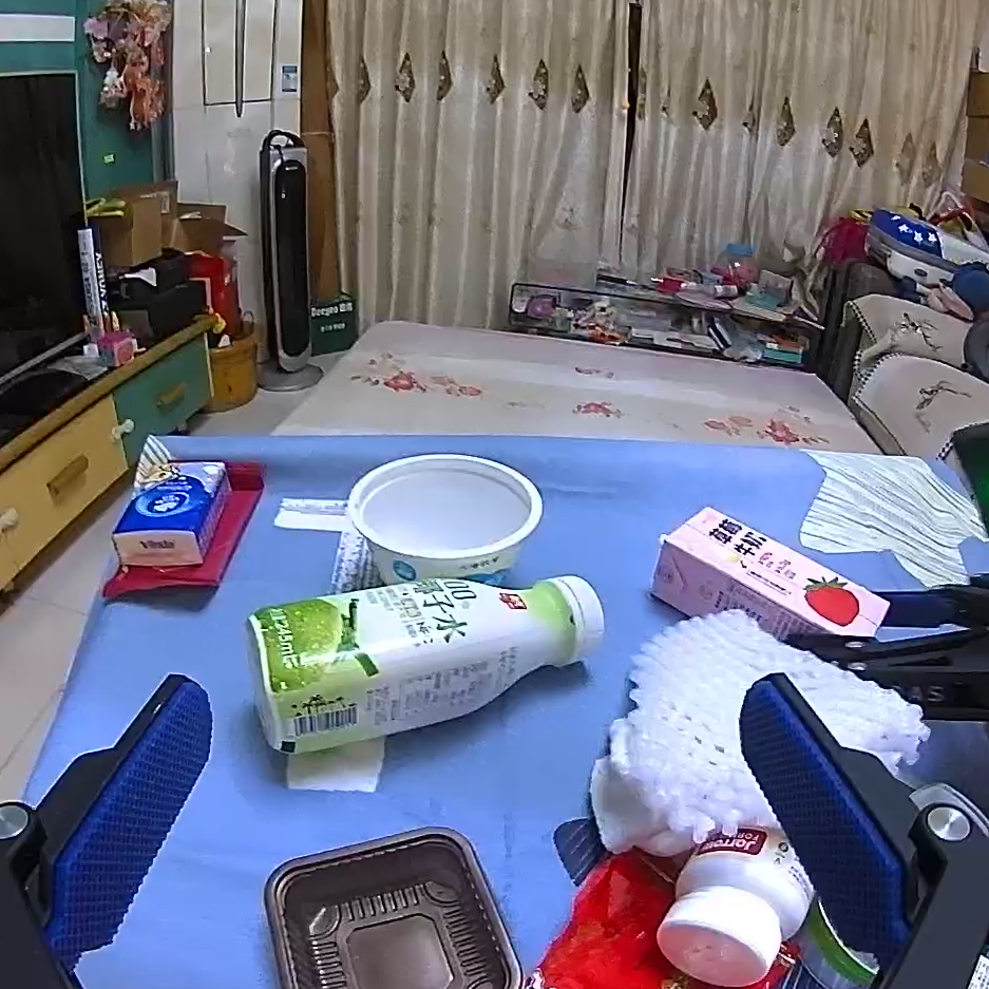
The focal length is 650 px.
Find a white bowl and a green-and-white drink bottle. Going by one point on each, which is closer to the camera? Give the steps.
White bowl: pixel (447, 519), depth ≈ 32.7 cm
Green-and-white drink bottle: pixel (410, 657), depth ≈ 23.4 cm
Depths: 23.4 < 32.7
Closer to the camera: green-and-white drink bottle
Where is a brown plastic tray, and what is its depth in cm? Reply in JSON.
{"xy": [394, 942], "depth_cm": 17.1}
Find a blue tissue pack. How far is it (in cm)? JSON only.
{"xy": [172, 514], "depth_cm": 33.3}
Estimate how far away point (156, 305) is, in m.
1.775
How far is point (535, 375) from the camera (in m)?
2.052
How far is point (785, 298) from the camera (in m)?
2.312
